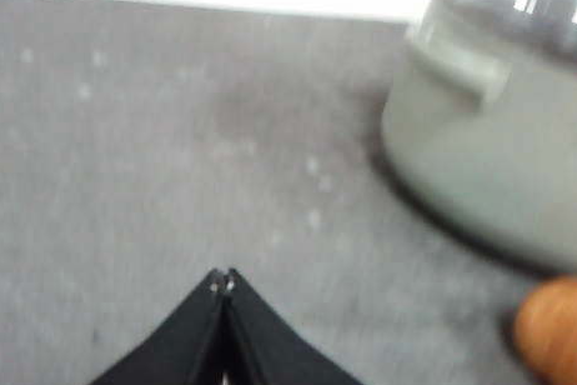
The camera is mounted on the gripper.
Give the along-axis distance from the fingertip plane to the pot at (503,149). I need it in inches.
8.2 in

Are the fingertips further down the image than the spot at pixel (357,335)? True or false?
False

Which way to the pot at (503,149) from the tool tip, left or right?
Right

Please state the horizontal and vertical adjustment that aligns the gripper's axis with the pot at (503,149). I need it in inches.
Right: 6.6 in and down: 1.3 in

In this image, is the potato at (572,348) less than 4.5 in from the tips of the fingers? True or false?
False

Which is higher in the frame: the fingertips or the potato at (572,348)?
The fingertips

